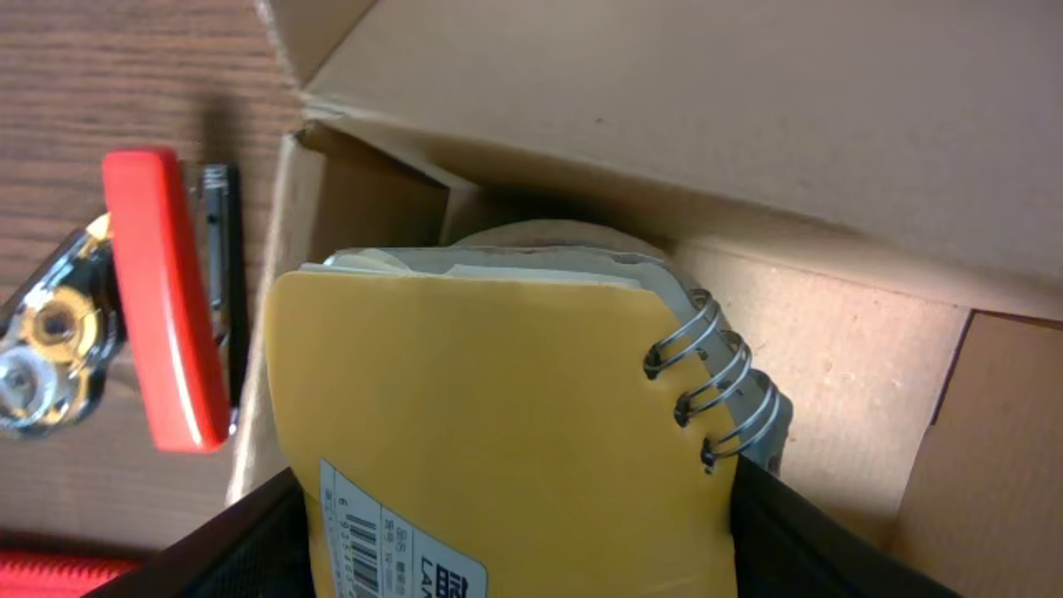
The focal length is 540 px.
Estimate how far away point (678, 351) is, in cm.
7.2
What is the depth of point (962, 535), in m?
0.158
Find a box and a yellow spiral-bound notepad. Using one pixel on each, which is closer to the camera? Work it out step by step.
Box: at (809, 140), depth ≈ 9.8 cm
Yellow spiral-bound notepad: at (492, 454), depth ≈ 7.3 cm
Depths: 7.3 < 9.8
Closer to the camera: yellow spiral-bound notepad
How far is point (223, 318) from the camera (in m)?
0.202
